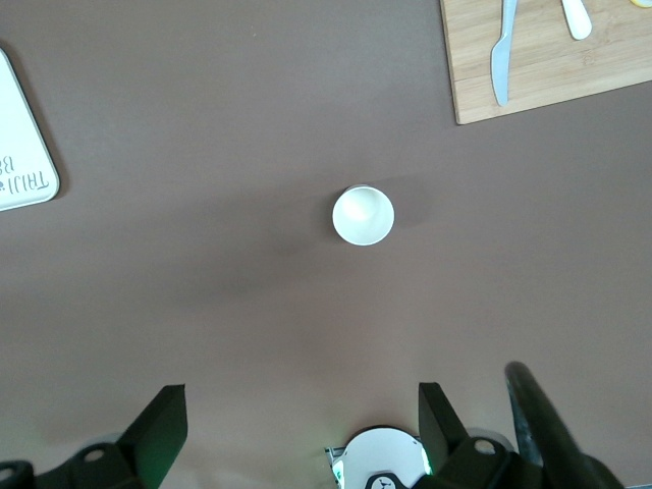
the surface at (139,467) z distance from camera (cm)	11
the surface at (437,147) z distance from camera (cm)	55
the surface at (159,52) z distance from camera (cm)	52
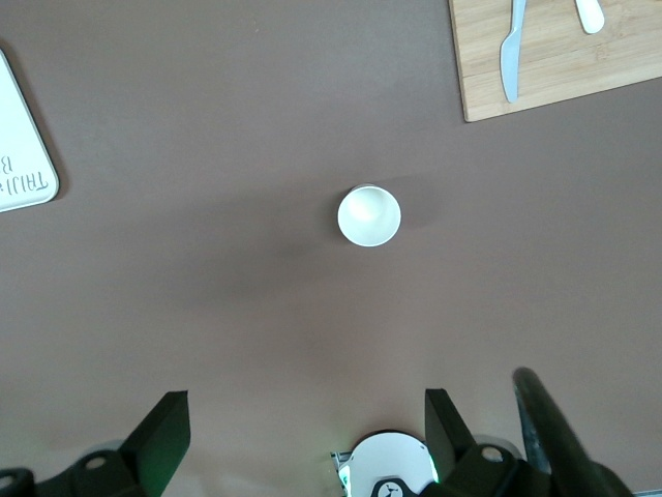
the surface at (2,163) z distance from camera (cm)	56
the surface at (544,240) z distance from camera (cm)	58
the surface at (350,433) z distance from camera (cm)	70
